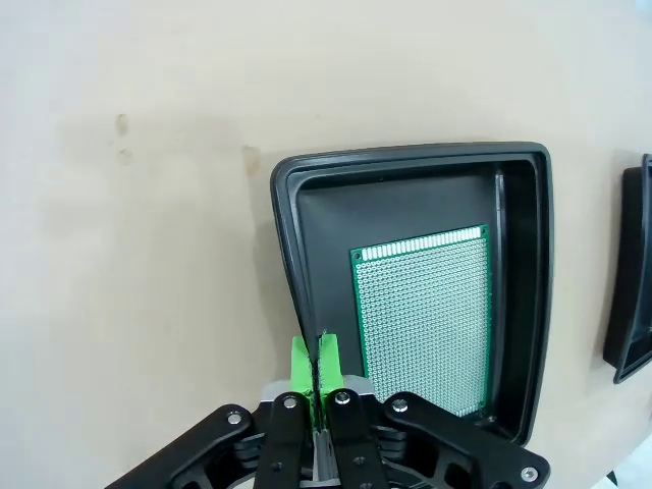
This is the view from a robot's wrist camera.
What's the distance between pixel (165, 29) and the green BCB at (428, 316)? Best guess: 18.7 cm.
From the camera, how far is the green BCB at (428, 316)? Looks like 18.1 cm.
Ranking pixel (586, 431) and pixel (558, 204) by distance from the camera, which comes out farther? Pixel (586, 431) is the farther one.
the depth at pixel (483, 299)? Roughly 18.8 cm.
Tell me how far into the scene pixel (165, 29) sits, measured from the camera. Maybe 13.2 cm.
